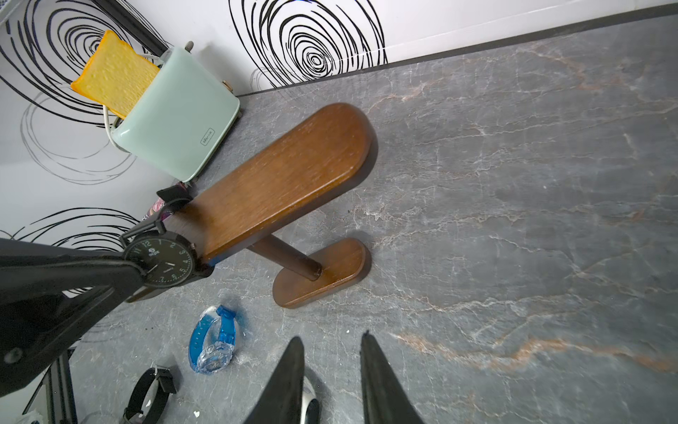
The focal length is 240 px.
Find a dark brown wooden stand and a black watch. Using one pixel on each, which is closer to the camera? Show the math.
Dark brown wooden stand: pixel (319, 161), depth: about 12.9 cm
Black watch: pixel (159, 249), depth: about 15.1 cm
Compare the depths: 12.9 < 15.1
Answer: dark brown wooden stand
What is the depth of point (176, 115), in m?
0.479
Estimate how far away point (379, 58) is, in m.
0.409
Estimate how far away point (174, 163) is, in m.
0.512
